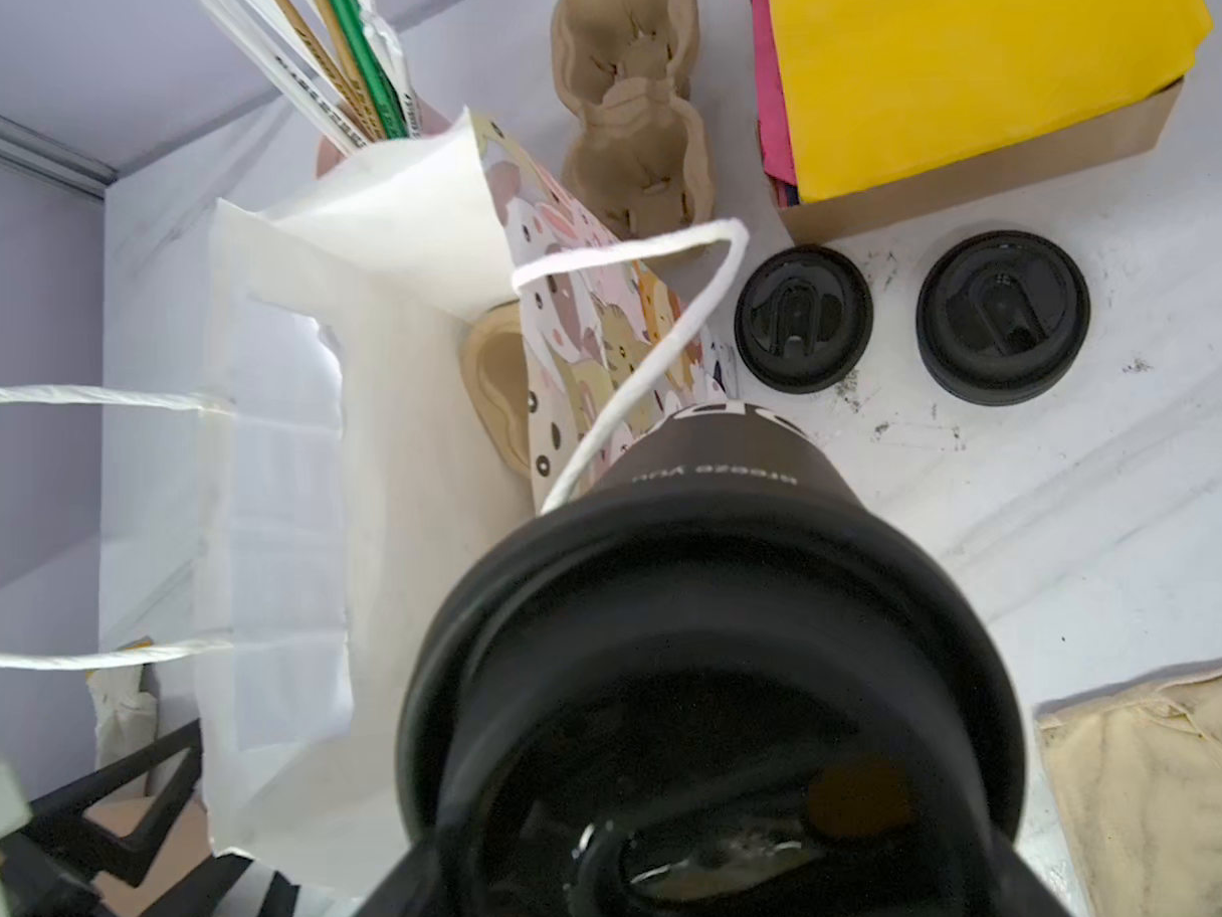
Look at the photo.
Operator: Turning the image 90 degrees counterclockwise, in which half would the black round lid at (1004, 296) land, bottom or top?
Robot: top
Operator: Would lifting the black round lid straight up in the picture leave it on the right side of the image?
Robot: yes
